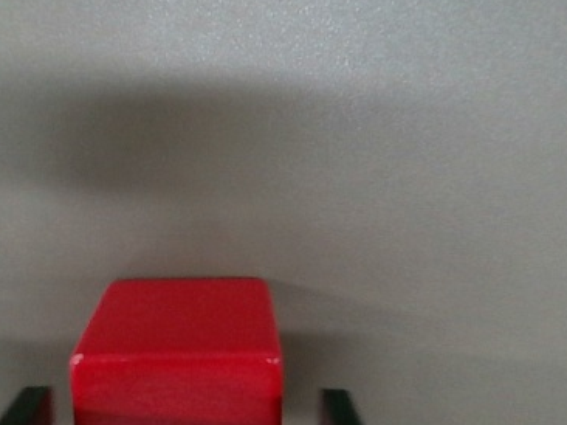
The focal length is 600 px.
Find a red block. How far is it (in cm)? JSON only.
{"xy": [175, 362], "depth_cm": 14.1}
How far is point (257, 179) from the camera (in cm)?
17.8
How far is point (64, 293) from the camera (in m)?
0.185
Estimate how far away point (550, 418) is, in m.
0.195
